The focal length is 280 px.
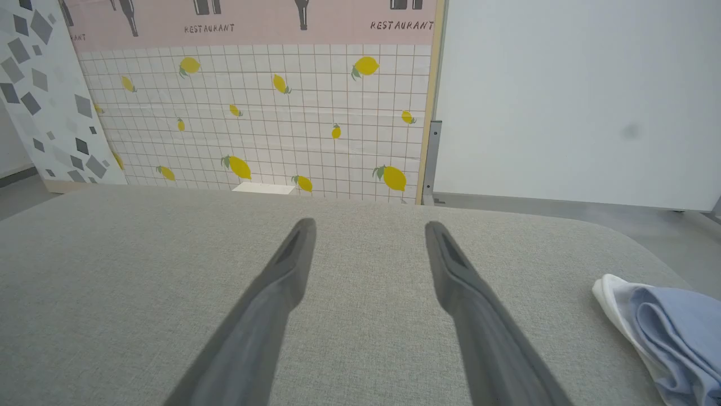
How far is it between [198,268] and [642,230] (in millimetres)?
1529

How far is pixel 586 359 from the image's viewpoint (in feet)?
0.732

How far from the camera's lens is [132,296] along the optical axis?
277mm

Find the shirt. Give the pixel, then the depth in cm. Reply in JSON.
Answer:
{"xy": [667, 333], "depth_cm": 22.3}

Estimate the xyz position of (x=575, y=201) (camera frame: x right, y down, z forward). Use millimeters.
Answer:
(842, -6, 1064)

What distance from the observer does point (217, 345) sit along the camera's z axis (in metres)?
0.056

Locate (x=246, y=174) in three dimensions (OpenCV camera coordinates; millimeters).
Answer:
(-427, -106, 1046)

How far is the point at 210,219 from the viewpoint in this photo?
410mm

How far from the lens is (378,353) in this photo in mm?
227

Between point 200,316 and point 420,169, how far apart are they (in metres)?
0.785

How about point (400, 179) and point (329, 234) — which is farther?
point (400, 179)

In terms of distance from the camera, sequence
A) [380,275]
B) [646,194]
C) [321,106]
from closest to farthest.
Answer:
[380,275] < [321,106] < [646,194]

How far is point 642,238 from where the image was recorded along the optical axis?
3.559 feet

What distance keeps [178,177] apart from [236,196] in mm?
804

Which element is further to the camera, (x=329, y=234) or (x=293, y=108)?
(x=293, y=108)

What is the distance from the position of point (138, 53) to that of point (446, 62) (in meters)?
1.030

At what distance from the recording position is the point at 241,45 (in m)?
0.834

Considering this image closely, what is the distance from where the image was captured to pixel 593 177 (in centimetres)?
101.3
